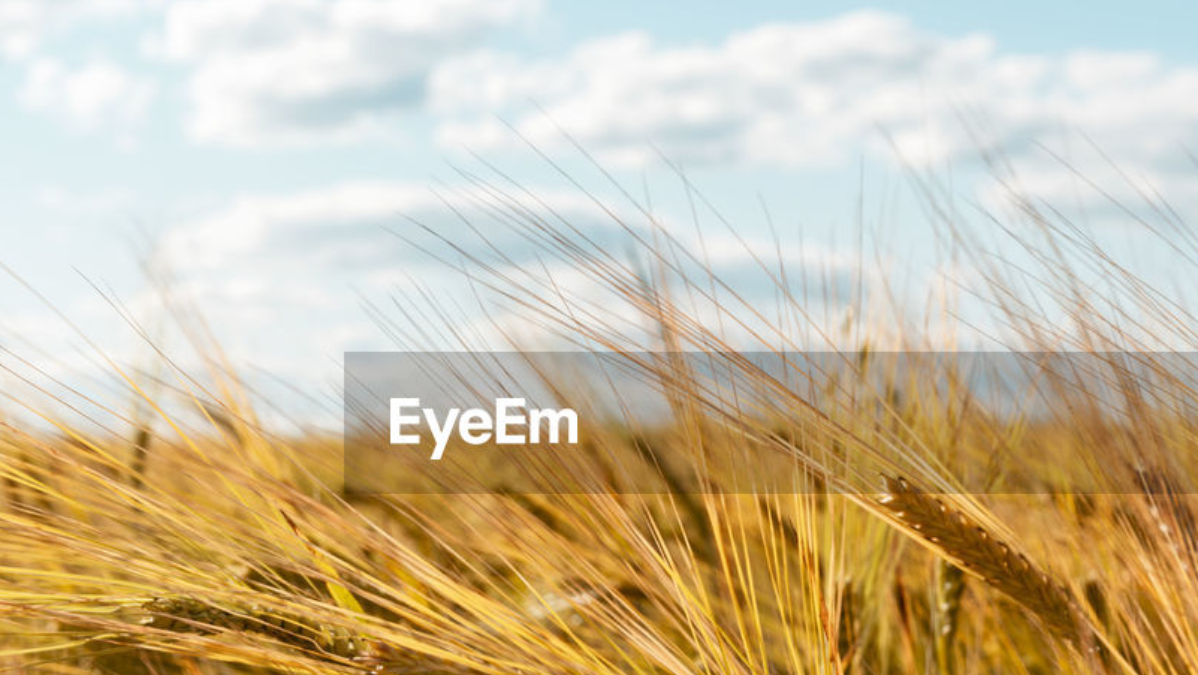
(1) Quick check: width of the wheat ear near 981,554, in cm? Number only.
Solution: 1.3
